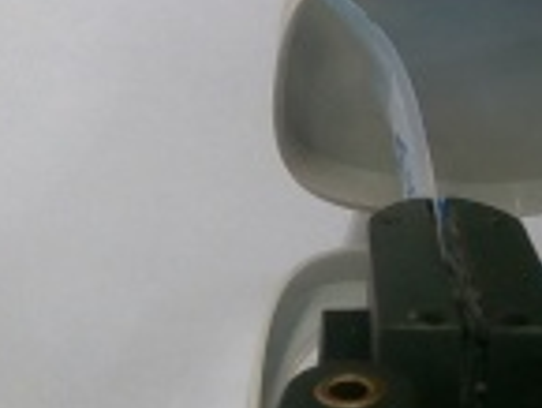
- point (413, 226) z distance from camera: 12.0cm
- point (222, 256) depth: 29.9cm
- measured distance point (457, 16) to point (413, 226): 4.5cm
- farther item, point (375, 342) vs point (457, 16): point (457, 16)
